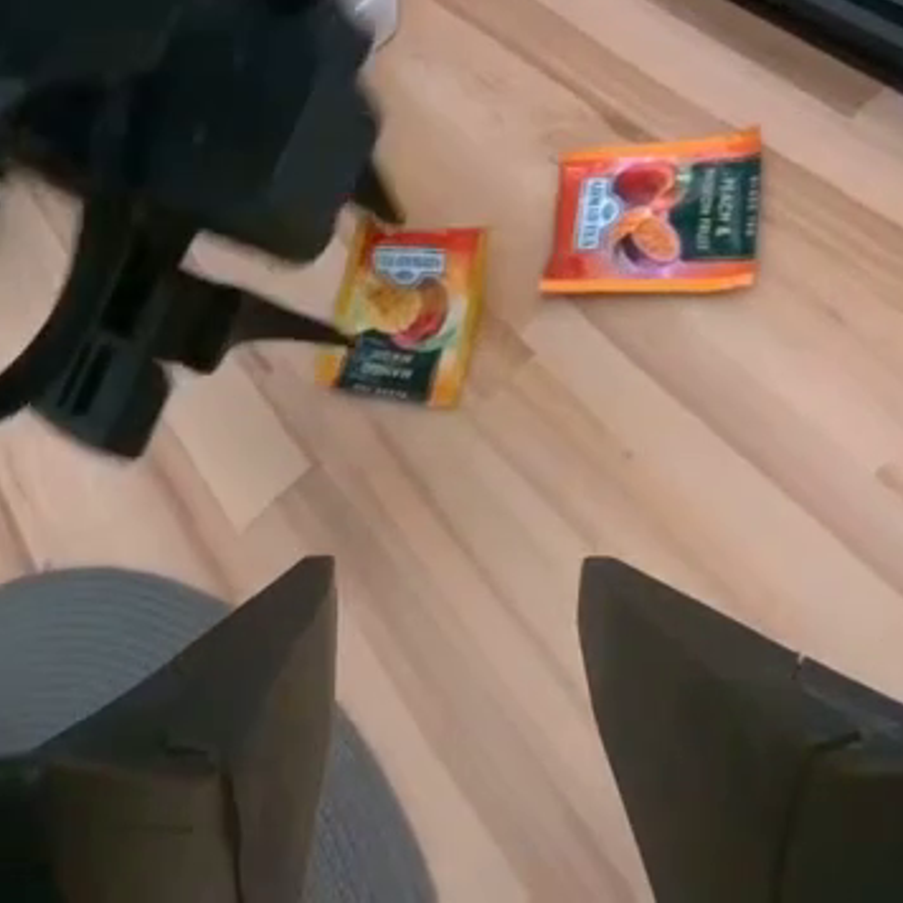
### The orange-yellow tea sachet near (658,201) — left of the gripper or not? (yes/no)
No.

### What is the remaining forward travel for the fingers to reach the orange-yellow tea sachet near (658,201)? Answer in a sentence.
The axial distance from the jaws to the orange-yellow tea sachet near (658,201) is 0.225 m.

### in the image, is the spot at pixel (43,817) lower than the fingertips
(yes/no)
Yes.

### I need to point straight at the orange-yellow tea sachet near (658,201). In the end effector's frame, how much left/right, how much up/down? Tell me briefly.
Shift 0.090 m to the right and 0.035 m up.

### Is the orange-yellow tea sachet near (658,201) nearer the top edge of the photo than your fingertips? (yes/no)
Yes.

